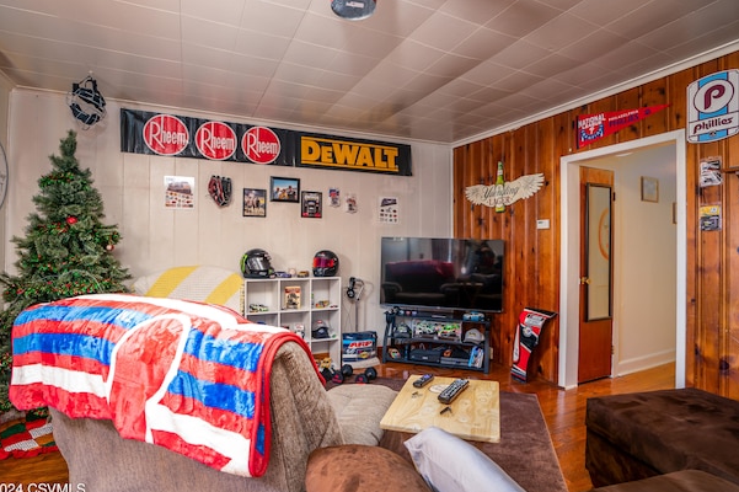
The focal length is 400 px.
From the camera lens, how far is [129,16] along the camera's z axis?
7.38 feet

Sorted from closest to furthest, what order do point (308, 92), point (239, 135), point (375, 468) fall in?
point (375, 468)
point (308, 92)
point (239, 135)

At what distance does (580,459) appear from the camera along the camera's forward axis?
2.36 meters

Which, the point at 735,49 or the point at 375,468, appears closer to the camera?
the point at 375,468

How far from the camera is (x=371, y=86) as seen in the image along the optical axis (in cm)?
324

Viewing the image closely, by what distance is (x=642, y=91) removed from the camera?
2950 millimetres

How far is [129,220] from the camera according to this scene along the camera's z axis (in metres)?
3.61

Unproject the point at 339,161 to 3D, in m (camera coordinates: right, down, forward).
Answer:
(-0.33, -0.94, 4.42)

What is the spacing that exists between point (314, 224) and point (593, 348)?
309cm

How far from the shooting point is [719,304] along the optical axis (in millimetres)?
2479

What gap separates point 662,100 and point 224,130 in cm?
369

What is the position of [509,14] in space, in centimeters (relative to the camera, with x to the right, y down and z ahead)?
(77, -127, 219)

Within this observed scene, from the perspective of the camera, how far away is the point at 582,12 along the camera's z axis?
2.16m

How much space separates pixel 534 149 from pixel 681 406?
2.60m

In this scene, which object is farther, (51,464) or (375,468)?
(51,464)

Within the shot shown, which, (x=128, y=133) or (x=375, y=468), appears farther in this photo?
(x=128, y=133)

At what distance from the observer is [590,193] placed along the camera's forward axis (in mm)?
3761

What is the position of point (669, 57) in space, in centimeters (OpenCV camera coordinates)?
(200, -126, 264)

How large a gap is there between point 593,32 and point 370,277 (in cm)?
308

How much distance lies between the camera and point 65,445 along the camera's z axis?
67.0 inches

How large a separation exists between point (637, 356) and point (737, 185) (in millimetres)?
2463

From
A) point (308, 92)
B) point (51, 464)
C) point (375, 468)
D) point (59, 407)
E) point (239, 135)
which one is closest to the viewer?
point (375, 468)

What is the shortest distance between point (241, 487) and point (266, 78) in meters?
2.81
